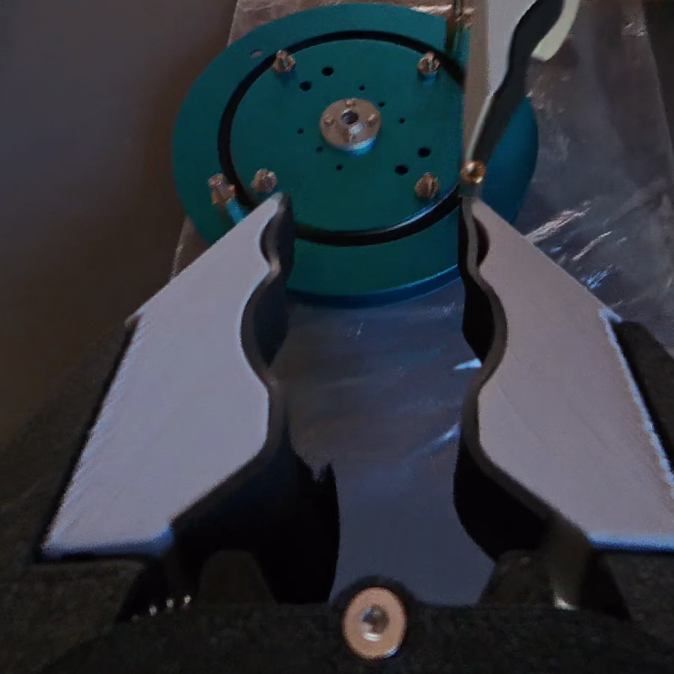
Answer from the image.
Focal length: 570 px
Tell me the distance from the viewpoint to the surface at 305,111.
1. 0.114 metres
2. 0.185 metres
Answer: 2
If you measured straight from the surface at 450,237 to the surface at 643,477 with a ruler, what would you get?
1. 0.215 metres
2. 0.076 metres
3. 0.152 metres
4. 0.107 metres
Answer: 4
which of the surface at 402,44 and the surface at 106,504 does the camera see from farther away
1. the surface at 106,504
2. the surface at 402,44
Answer: 2
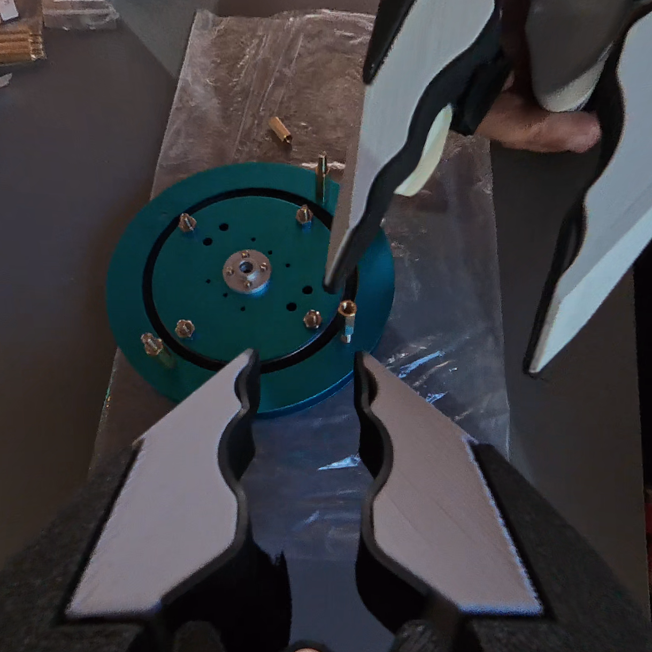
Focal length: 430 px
Tell me the distance from the viewpoint to the surface at 436,534.
1. 0.121 metres
2. 0.069 metres
3. 0.210 metres
4. 0.040 metres
Answer: 2
If you measured straight from the surface at 427,190 to the surface at 436,534 with a ruler, what would you get?
1. 0.500 metres
2. 0.786 metres
3. 0.318 metres
4. 0.202 metres
Answer: 4
which of the surface at 598,378 and the surface at 293,626 does the camera see from farther away
1. the surface at 598,378
2. the surface at 293,626
Answer: 1
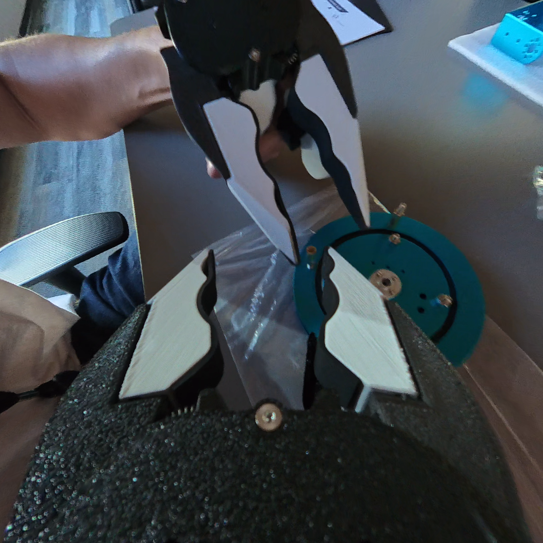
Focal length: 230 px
Tell me the distance from the viewpoint to the surface at 349,179.
1. 0.075 metres
2. 0.041 metres
3. 0.138 metres
4. 0.255 metres
Answer: 3
If you measured straight from the surface at 204,318 to the surface at 360,284 with a ruler, what would you get?
1. 0.040 metres
2. 0.067 metres
Answer: 2
which of the surface at 286,133 and the surface at 107,22 does the camera see from farther away
1. the surface at 286,133
2. the surface at 107,22
Answer: 2
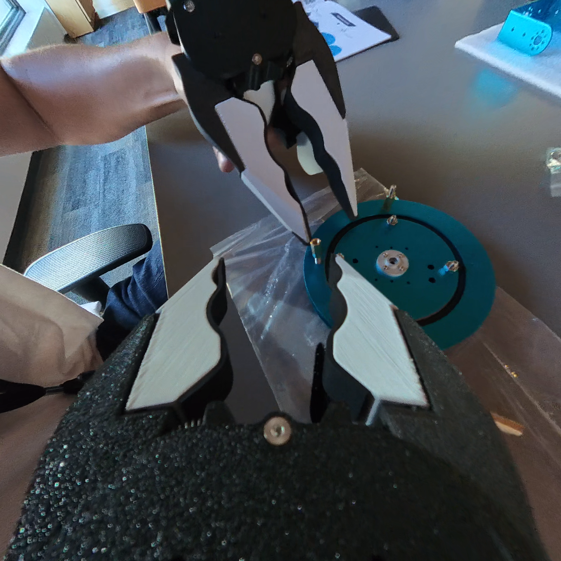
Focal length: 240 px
Tell me the distance from the viewpoint to the surface at 319,343.
1. 0.171 metres
2. 0.308 metres
3. 0.095 metres
Answer: 1
If you measured straight from the surface at 237,507 to the surface at 173,3 with a ruler, what would you get?
1. 0.126 metres
2. 0.379 metres
3. 0.219 metres
Answer: 3
which of the surface at 143,218 and the surface at 237,507 does the camera see from farther away
1. the surface at 237,507
2. the surface at 143,218
Answer: 2
